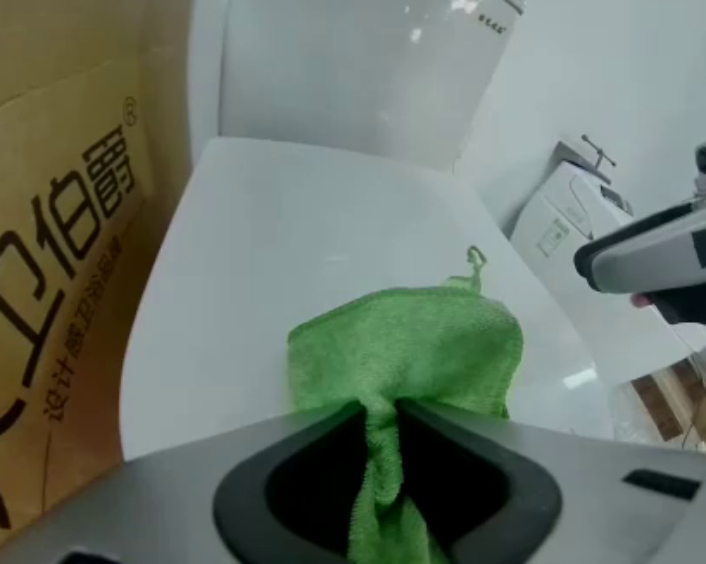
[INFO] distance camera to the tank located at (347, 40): 238 millimeters.
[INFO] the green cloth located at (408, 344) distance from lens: 115 millimeters.
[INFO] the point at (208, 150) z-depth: 241 millimeters.
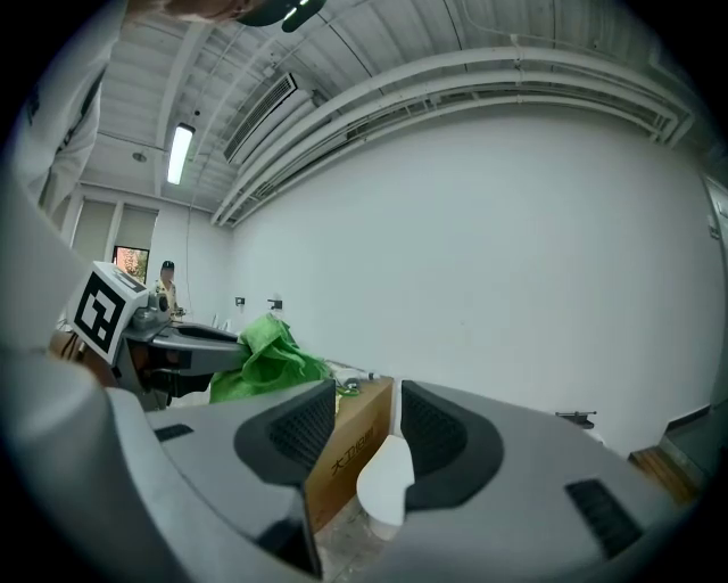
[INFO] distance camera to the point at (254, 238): 2327 millimeters.
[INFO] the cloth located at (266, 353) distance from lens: 147 millimeters.
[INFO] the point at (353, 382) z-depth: 920 millimeters.
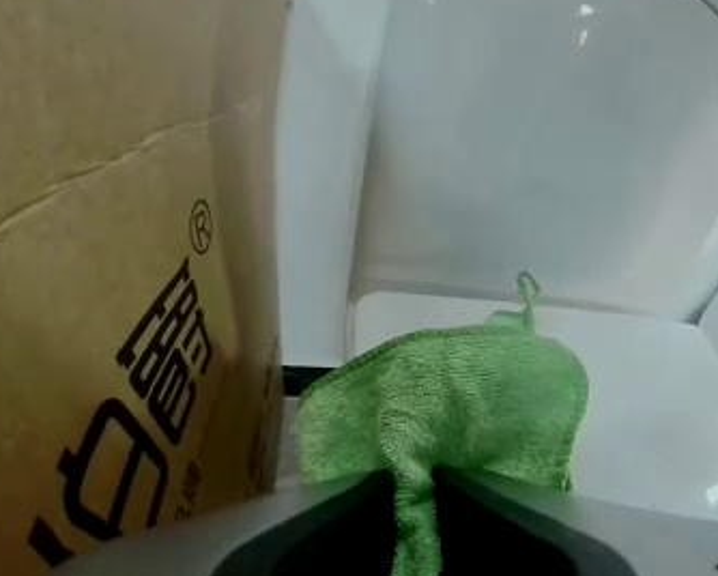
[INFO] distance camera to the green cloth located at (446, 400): 100 millimeters.
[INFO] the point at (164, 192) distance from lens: 151 millimeters.
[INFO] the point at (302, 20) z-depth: 310 millimeters.
